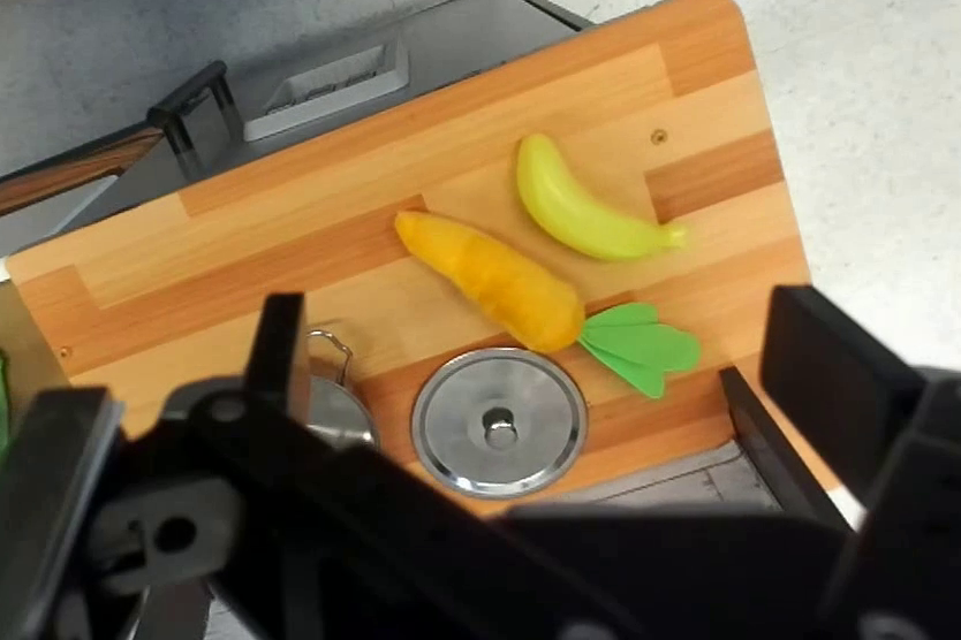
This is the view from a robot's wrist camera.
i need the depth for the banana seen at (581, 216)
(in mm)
418
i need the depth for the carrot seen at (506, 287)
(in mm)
411
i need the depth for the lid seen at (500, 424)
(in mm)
459
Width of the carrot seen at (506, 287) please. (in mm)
34
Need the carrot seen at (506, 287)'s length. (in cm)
10.7
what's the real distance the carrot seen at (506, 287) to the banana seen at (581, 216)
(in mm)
52
